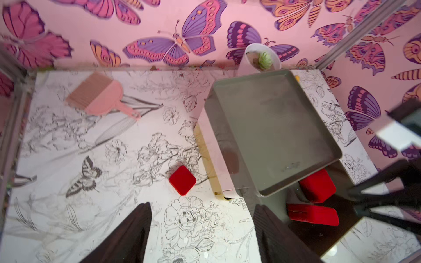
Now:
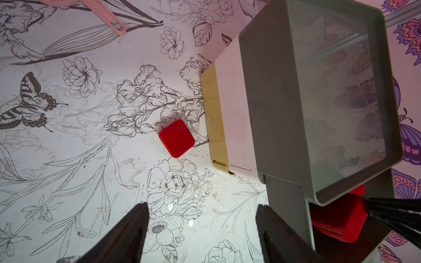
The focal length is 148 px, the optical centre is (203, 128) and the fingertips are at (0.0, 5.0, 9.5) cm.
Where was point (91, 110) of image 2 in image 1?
[122, 172]
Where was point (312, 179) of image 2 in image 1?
[254, 180]
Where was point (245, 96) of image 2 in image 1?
[215, 139]
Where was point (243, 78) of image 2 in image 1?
[211, 128]
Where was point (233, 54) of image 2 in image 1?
[204, 115]
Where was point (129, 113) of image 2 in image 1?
[146, 168]
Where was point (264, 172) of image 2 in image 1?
[238, 187]
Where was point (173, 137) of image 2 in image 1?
[178, 180]
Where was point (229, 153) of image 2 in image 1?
[220, 182]
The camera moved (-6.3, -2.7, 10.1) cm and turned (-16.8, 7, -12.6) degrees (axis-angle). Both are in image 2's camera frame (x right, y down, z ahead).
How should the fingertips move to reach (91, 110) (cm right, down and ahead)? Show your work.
Same point in image 1: (122, 172)
Lens distortion: small
Corrected for the turn = (122, 172) rotated by (16.8, -7, 12.6) degrees = (96, 108)
Parallax in x = 96 - 91 = 5 px, too small to triangulate
Estimated depth ≈ 25.3 cm
Right of the camera ≈ -19.2 cm
Down from the camera ≈ -2.9 cm
Offset = (right, down, depth) - fingertips = (-19.2, -2.9, 25.3) - (0.0, 5.0, 9.5) = (-19.2, -7.9, 15.8) cm
Between the fingers? no
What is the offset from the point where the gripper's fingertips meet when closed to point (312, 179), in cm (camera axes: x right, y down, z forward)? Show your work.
Same point in image 1: (254, 180)
Lens distortion: small
Corrected for the turn = (254, 180) rotated by (16.8, -7, 12.6) degrees = (225, 141)
Parallax in x = 225 - 312 = -87 px
Pixels from centre = 225 - 203 = 22 px
Depth = (focal length × move right - pixels from centre × move ahead) / parallax = (148 × (-6.3) - 22 × 10.1) / (-87) = (-932.4 - 222.2) / (-87) = -1154.6 / (-87) = 13.3 cm
Right of the camera ≈ 9.8 cm
Down from the camera ≈ 4.2 cm
Offset = (right, down, depth) - fingertips = (9.8, 4.2, 13.3) - (0.0, 5.0, 9.5) = (9.8, -0.8, 3.8) cm
Between the fingers? no
